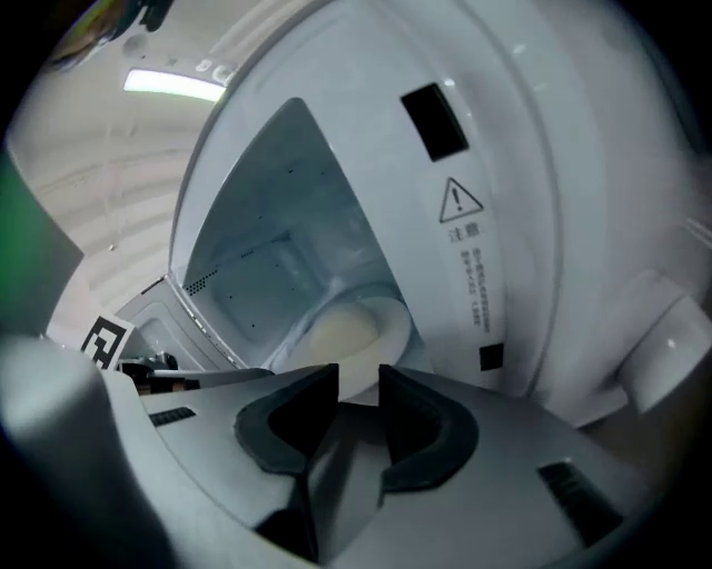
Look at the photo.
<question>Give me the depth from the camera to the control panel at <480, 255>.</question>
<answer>47 millimetres.</answer>
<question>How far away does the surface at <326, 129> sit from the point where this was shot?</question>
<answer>43 millimetres.</answer>
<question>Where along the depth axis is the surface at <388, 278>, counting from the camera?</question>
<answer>292 millimetres.</answer>
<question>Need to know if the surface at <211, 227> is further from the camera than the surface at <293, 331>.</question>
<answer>No.</answer>
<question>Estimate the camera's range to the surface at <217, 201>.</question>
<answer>76 millimetres.</answer>
